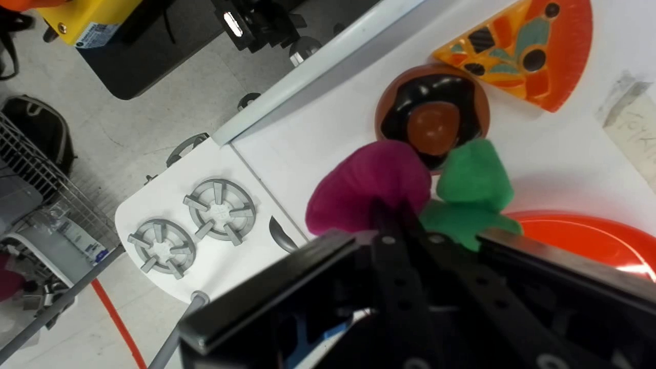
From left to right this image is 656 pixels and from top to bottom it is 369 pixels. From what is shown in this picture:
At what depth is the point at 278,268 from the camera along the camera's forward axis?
107 millimetres

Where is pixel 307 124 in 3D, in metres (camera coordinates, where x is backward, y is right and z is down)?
(-0.234, -0.012, -0.037)

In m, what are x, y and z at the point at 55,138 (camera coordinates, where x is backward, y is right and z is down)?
(-1.212, -0.874, -0.149)

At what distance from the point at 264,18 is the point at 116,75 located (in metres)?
0.16

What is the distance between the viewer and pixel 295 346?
98 mm

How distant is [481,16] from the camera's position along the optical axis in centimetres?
19.2

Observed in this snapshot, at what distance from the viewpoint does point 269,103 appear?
18.9 cm

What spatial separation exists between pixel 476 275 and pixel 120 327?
183.3cm

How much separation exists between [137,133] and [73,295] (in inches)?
20.14

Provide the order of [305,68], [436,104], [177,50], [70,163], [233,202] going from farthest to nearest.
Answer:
[70,163], [233,202], [177,50], [436,104], [305,68]

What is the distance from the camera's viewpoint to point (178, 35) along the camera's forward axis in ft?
1.10

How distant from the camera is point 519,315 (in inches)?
3.32

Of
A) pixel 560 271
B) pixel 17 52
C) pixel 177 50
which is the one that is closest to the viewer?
pixel 560 271

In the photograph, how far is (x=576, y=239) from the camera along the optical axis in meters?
0.23

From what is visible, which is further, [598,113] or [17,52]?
[17,52]

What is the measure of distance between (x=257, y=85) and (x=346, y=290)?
1.04 meters

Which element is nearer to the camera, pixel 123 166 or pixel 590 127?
pixel 590 127

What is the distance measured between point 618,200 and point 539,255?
150mm

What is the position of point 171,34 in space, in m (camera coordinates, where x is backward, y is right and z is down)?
(-0.335, -0.138, -0.134)

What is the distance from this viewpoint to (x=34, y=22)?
3.611 ft

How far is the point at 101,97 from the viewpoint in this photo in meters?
1.17

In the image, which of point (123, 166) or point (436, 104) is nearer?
point (436, 104)

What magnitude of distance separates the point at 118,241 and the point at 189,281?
0.59 m
